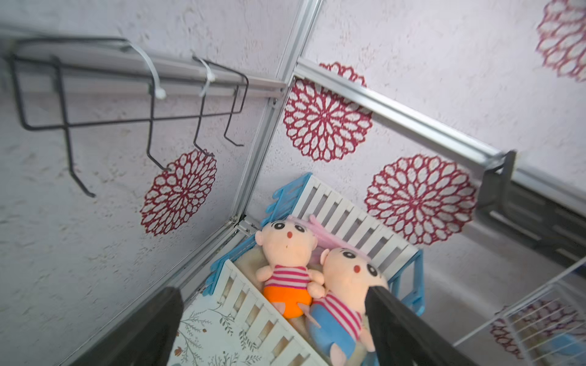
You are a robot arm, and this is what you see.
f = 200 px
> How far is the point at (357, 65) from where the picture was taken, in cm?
42.4
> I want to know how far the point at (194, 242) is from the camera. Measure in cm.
48.0
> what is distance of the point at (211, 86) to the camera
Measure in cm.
25.5
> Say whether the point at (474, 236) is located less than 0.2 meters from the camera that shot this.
No
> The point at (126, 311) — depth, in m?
0.371
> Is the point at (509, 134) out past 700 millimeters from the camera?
No
